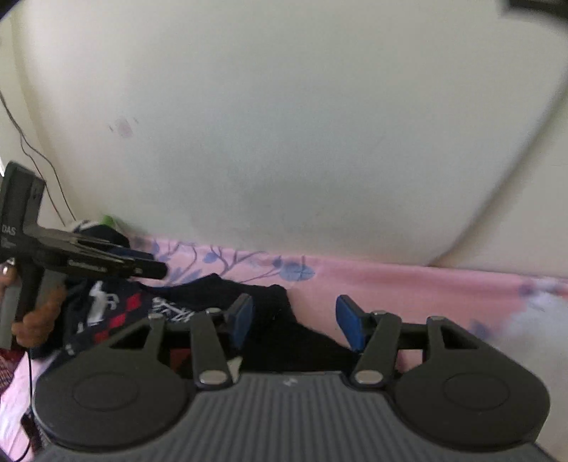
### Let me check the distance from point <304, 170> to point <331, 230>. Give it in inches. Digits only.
2.3

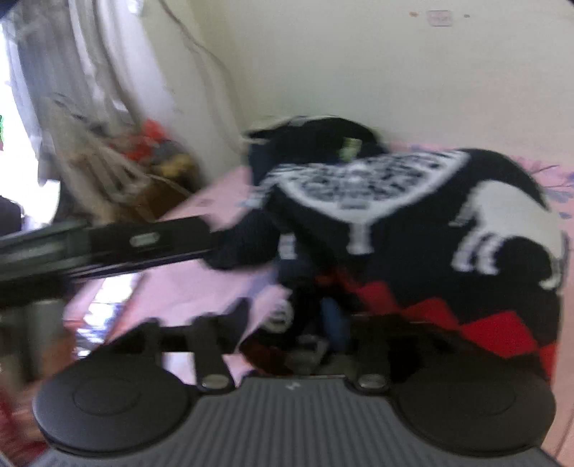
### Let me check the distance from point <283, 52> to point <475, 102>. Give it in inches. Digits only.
13.9

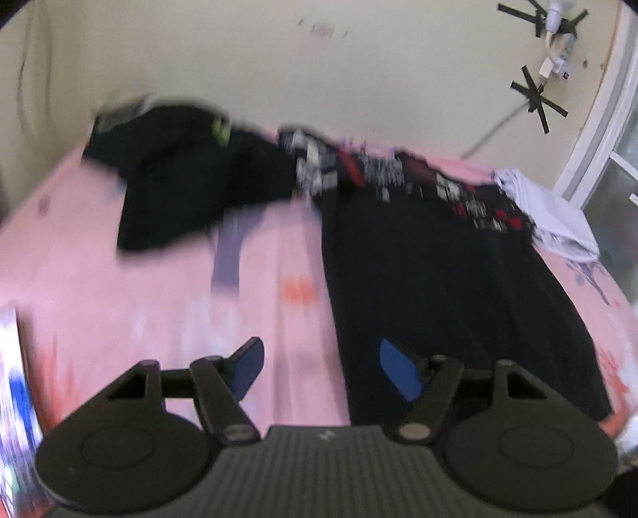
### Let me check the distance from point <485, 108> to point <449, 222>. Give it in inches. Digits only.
15.1

